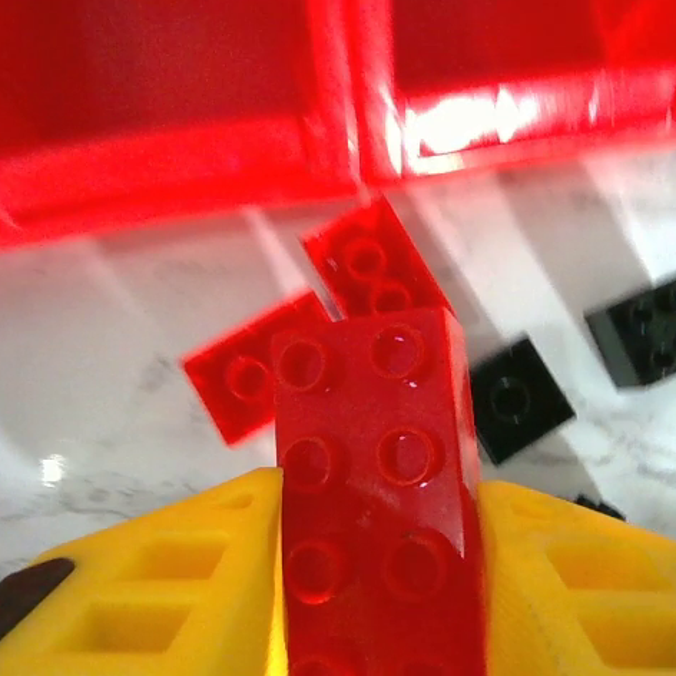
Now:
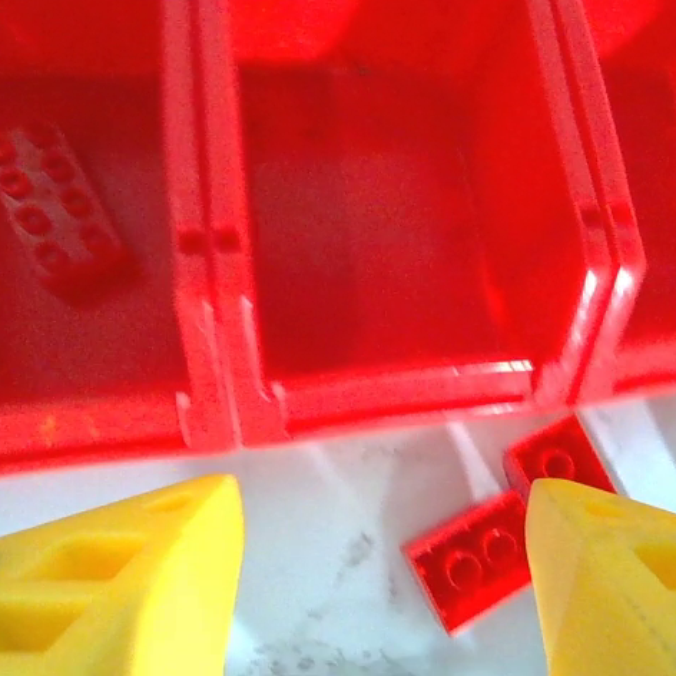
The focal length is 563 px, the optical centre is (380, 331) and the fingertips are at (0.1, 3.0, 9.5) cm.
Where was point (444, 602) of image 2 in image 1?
[224, 413]
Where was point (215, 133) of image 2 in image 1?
out of view
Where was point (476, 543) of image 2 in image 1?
[263, 349]
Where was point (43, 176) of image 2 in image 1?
out of view
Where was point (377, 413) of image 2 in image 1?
[124, 197]
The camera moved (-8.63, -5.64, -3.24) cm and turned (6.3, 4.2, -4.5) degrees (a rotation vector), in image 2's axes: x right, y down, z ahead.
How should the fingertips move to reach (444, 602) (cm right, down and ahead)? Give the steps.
Same point in image 1: (224, 413)
Lens distortion: small
Corrected for the turn = (224, 413) rotated by (-6.3, -4.2, 4.5) degrees = (166, 465)
Shift in x = 166 − 444 = -278 px
Pixels from centre = 166 − 380 = -214 px
Depth = (focal length × move right − pixels from centre × move ahead) / shift = (563 × (-8.63) − (-214) × (-3.24)) / (-278) = (-4858.69 − 693.36) / (-278) = -5552.05 / (-278) = 20.0 cm
Right of the camera = (x − centre x) × depth / focal length = (444 − 380) × 20.0 / 563 = 2.3 cm
Down from the camera = (y − centre y) × depth / focal length = (602 − 331) × 20.0 / 563 = 9.6 cm
Offset = (right, down, depth) − fingertips = (2.3, 9.6, 20.0) − (0.1, 3.0, 9.5) = (2.2, 6.6, 10.5) cm
Between the fingers? no
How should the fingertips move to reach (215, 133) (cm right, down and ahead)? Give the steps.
Same point in image 1: out of view, so can't triangulate
Depth ≈ 16.1 cm
Right of the camera = (x − centre x) × depth / focal length = (215 − 380) × 16.1 / 563 = -4.7 cm
Down from the camera = (y − centre y) × depth / focal length = (133 − 331) × 16.1 / 563 = -5.7 cm
Offset = (right, down, depth) − fingertips = (-4.7, -5.7, 16.1) − (0.1, 3.0, 9.5) = (-4.8, -8.7, 6.6) cm
Between the fingers? no
